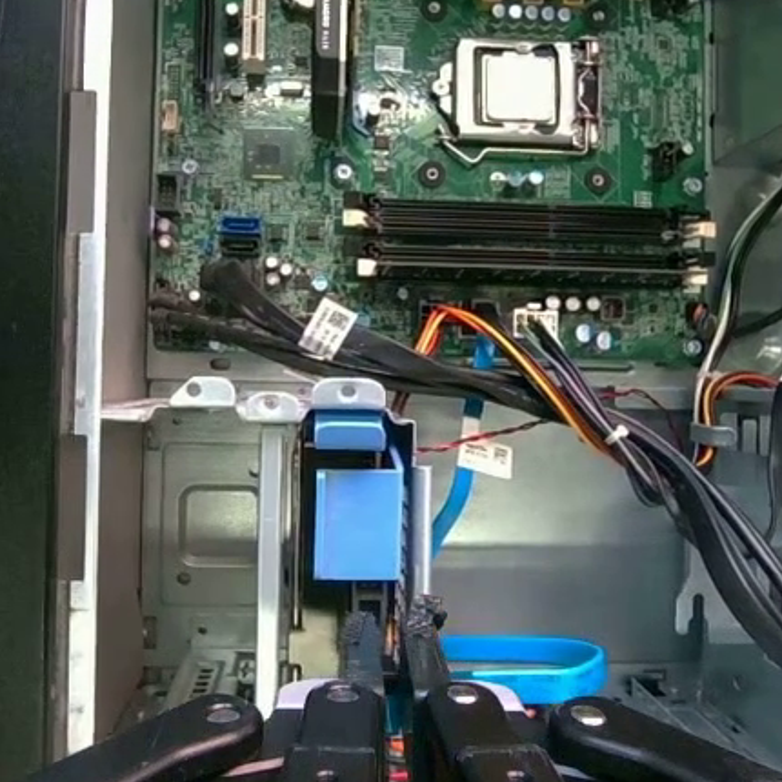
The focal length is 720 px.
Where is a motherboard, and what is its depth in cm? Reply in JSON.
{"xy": [415, 113], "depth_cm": 31.7}
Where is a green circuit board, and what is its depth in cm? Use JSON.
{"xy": [242, 153], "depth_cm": 31.2}
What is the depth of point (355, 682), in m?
0.12
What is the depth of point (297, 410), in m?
0.17
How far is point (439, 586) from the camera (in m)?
0.33
